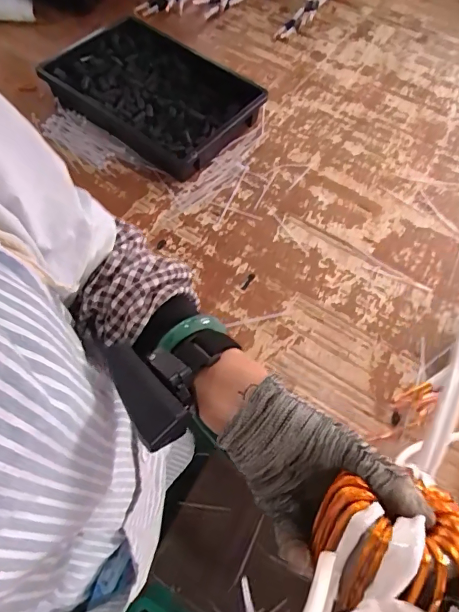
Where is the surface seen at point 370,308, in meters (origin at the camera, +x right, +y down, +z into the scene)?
(0.218, 0.004, 0.648)

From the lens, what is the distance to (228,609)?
3.061 feet

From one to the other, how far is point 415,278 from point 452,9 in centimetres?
86.4

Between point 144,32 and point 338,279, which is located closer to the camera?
point 338,279

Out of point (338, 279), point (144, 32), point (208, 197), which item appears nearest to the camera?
point (338, 279)

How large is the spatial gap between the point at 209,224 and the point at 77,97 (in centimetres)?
35.9

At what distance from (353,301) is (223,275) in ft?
0.68

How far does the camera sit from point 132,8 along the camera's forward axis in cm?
103.3

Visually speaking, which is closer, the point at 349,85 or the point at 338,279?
the point at 338,279

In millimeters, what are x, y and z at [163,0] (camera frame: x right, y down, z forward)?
(-160, -747, 1024)

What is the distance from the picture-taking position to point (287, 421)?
0.863 ft

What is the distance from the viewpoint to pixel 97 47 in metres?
0.89

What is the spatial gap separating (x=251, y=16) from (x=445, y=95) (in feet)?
1.73

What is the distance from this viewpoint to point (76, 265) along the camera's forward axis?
0.31 metres

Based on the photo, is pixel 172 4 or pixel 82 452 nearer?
pixel 82 452

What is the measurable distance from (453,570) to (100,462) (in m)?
0.22

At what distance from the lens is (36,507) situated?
227mm

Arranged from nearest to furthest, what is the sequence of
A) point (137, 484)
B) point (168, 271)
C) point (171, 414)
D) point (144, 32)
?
point (171, 414) → point (168, 271) → point (137, 484) → point (144, 32)

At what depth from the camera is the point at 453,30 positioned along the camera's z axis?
1.01m

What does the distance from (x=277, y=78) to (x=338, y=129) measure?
0.22 m

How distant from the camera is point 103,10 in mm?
1005

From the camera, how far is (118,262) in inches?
12.66

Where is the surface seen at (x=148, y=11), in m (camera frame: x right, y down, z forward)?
(-0.201, -0.726, 1.035)
